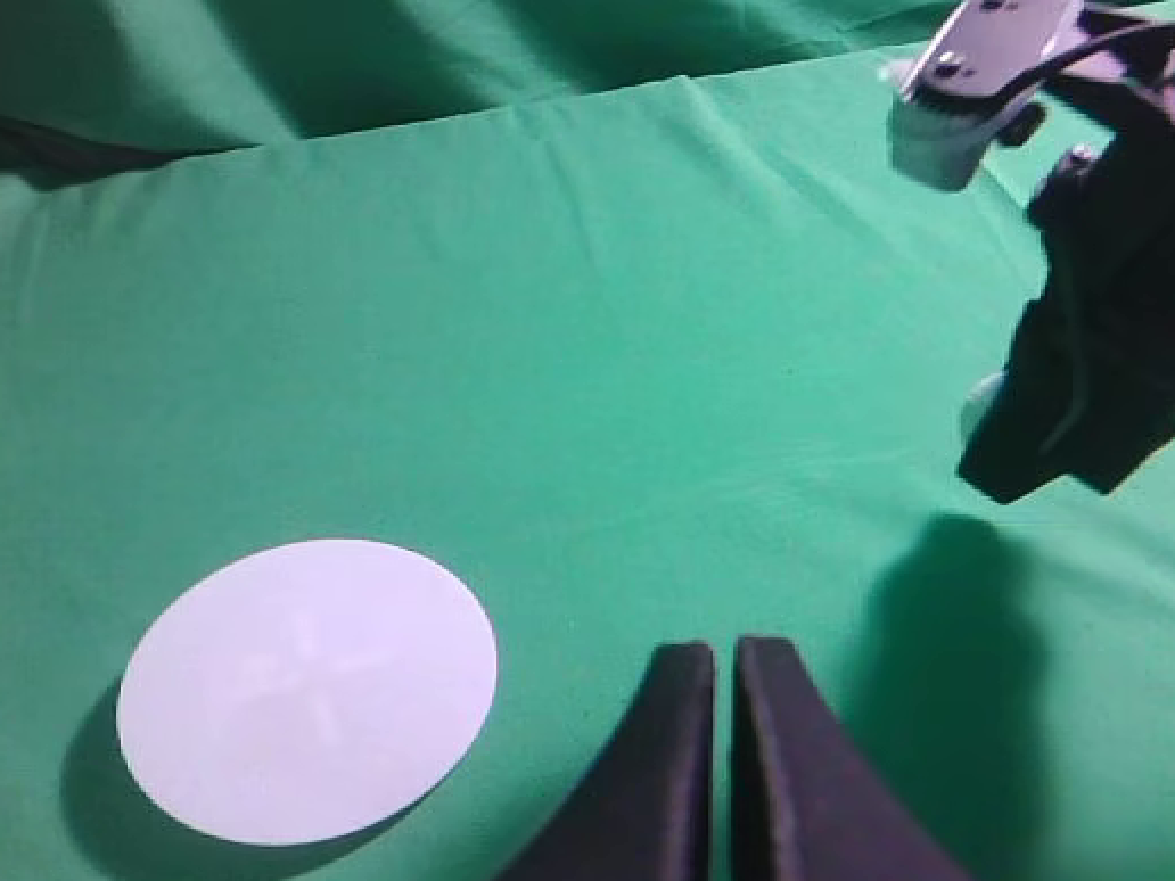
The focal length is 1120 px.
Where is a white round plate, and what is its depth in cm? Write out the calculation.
Location: (306, 688)
Opposite edges: (119, 693), (492, 693)
Span in pixels = 492 - 119 = 373 px
True span ≈ 11.8 cm
Depth = focal length · true span / span in pixels = 1120 · 11.8 / 373 = 35.4 cm
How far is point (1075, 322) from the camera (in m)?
0.305
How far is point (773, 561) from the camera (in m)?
0.414
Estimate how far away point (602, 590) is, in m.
0.407
